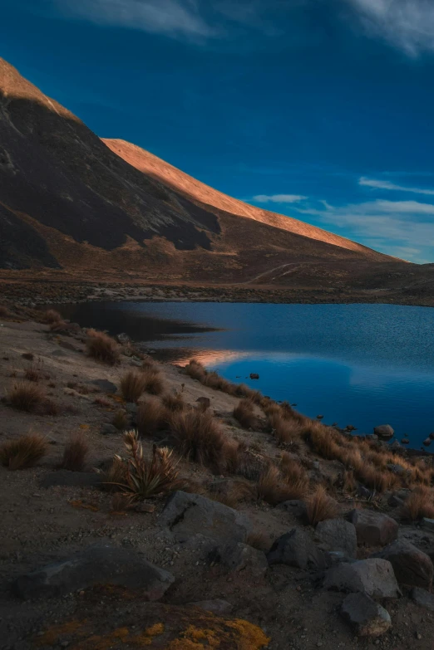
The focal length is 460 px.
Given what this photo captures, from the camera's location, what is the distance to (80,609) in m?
3.29

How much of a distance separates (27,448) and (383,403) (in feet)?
52.2

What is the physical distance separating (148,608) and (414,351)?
2978cm

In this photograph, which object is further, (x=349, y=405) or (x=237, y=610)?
(x=349, y=405)

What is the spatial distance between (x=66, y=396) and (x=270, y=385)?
12.5 metres

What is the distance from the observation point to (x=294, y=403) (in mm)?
18531

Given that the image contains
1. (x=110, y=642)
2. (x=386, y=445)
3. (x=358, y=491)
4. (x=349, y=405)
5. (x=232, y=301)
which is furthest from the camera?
(x=232, y=301)

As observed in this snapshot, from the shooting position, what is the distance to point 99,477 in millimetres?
5867

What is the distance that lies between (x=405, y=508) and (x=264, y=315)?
4435 centimetres

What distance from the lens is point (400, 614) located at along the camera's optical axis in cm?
384

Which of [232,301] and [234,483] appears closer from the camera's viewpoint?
[234,483]

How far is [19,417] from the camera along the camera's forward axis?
8.06 m

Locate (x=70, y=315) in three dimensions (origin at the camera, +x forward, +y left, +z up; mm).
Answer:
(38844, 12482, 778)

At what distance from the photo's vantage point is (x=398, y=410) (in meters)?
17.9

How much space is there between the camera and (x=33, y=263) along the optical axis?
7769 centimetres

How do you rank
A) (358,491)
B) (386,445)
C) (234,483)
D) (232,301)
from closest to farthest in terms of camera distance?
1. (234,483)
2. (358,491)
3. (386,445)
4. (232,301)

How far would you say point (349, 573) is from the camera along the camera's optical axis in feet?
13.3

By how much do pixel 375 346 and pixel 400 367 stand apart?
6.68m

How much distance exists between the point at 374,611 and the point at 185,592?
1533mm

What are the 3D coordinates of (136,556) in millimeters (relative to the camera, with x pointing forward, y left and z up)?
(3979, 699, -2021)

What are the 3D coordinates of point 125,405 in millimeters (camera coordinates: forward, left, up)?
(10664, 2145, -1883)

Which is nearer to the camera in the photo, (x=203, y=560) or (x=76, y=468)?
(x=203, y=560)

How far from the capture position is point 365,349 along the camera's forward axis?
30.5 meters
